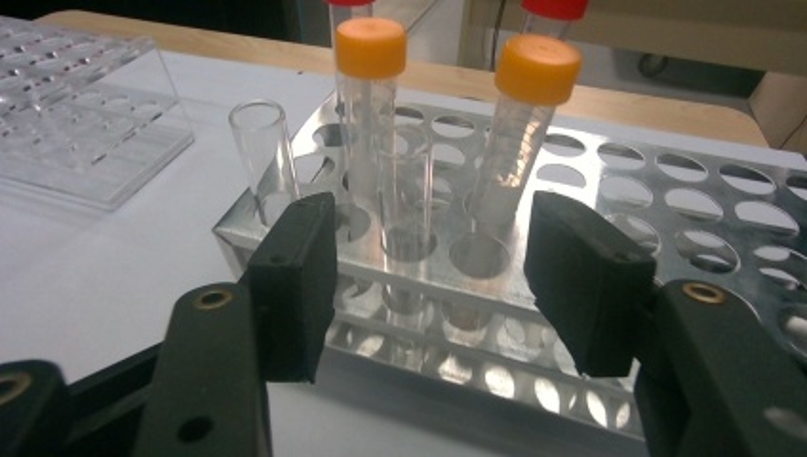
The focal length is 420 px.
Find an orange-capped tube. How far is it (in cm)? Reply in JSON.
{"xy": [539, 63], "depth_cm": 10.3}
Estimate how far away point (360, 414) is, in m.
0.168
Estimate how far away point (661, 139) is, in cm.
30.7
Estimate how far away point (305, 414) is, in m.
0.168
